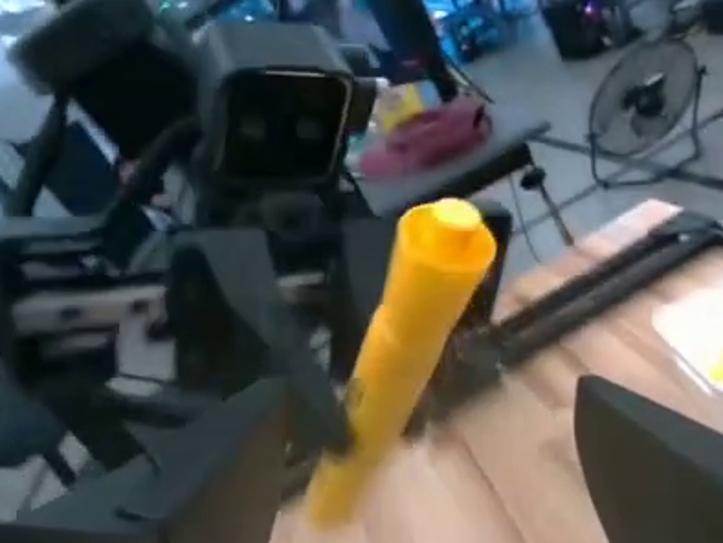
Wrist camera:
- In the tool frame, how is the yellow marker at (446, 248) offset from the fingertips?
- Right: 0.3 cm; up: 2.5 cm; forward: 1.6 cm.
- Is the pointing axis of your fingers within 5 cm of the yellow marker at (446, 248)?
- Yes.
